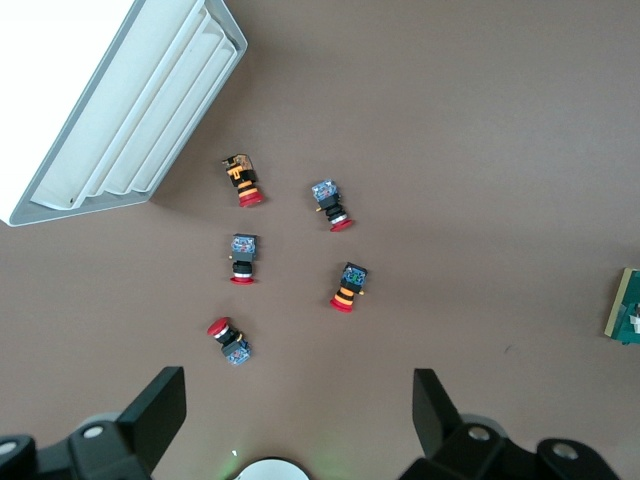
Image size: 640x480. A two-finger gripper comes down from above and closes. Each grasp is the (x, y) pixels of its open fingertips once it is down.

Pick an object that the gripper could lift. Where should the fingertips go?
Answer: [[333, 279], [364, 292]]

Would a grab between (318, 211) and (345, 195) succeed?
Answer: Yes

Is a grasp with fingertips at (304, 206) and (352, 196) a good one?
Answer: Yes

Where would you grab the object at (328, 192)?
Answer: [[316, 212], [345, 199]]

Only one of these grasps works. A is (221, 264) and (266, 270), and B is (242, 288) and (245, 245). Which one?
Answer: A

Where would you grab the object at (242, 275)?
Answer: [[229, 256], [261, 260]]

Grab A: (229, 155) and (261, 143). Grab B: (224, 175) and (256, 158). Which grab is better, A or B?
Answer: B

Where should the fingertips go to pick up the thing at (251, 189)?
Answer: [[229, 185], [261, 174]]

